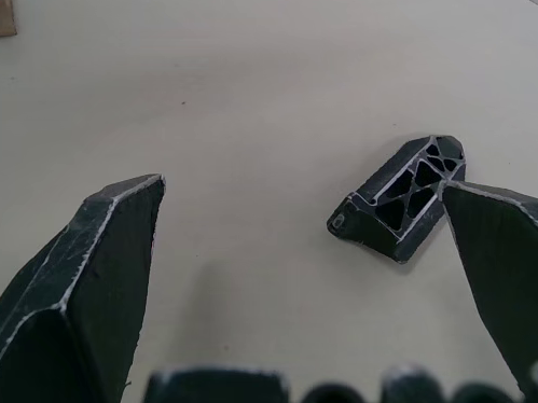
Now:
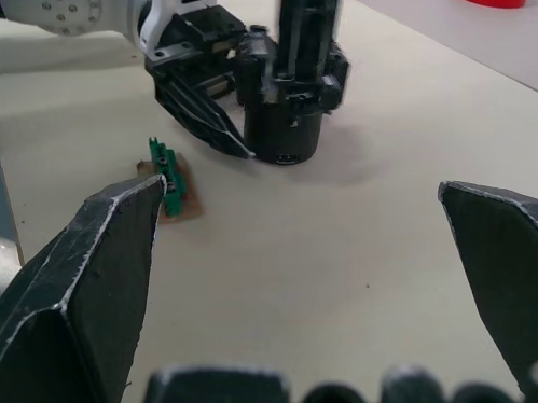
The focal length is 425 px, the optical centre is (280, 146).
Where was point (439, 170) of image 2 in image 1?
[305, 8]
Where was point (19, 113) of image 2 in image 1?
out of view
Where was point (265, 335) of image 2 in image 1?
[52, 139]
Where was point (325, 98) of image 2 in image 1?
moved
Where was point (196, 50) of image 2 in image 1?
out of view
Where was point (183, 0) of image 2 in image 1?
out of view
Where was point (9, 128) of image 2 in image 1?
out of view
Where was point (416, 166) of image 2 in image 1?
[282, 3]
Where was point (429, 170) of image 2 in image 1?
[294, 7]
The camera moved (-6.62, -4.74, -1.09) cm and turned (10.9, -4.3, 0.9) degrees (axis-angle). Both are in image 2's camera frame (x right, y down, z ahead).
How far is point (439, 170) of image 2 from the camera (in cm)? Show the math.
Match in image 1: (305, 8)
Lens distortion: small
With the camera's turn undone = (305, 8) rotated by (-10.9, 4.3, -0.9) degrees = (334, 92)
Disparity in x = 334 − 439 = -105 px
Pixels from centre = 334 − 280 = 54 px
Depth = (focal length × move right − pixels from centre × move ahead) / disparity = (425 × (-6.62) − 54 × (-1.09)) / (-105) = (-2813.5 − (-58.86)) / (-105) = -2754.64 / (-105) = 26.2 cm
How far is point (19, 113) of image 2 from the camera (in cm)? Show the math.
Match in image 1: out of view, so can't triangulate
Estimated depth ≈ 28.0 cm
